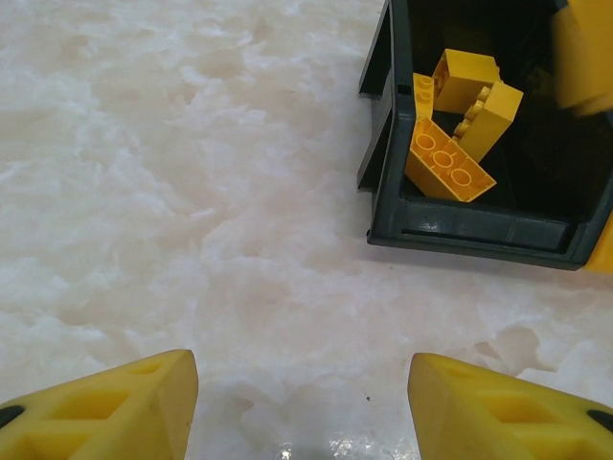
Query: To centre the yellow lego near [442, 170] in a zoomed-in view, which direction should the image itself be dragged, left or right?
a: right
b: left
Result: b: left
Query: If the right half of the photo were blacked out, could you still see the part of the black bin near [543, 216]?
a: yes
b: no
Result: b: no
